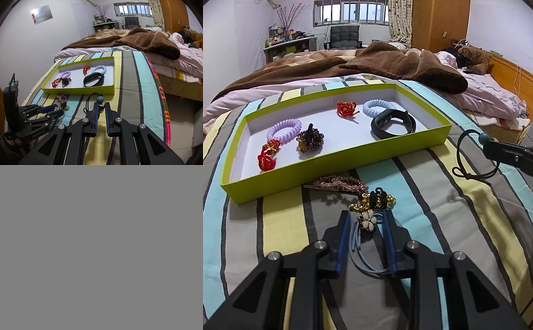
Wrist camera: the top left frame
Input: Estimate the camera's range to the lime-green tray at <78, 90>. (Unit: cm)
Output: 20.4 centimetres or so.
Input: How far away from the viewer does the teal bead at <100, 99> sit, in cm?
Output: Approximately 12.0 centimetres.
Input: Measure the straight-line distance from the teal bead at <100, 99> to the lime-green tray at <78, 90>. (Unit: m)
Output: I get 0.102 metres.
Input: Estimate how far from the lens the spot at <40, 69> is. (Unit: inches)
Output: Roughly 40.7 inches from the viewpoint.
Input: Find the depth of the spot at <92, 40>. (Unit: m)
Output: 0.721 metres from the camera.
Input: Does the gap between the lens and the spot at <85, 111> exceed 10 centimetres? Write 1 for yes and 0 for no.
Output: 1
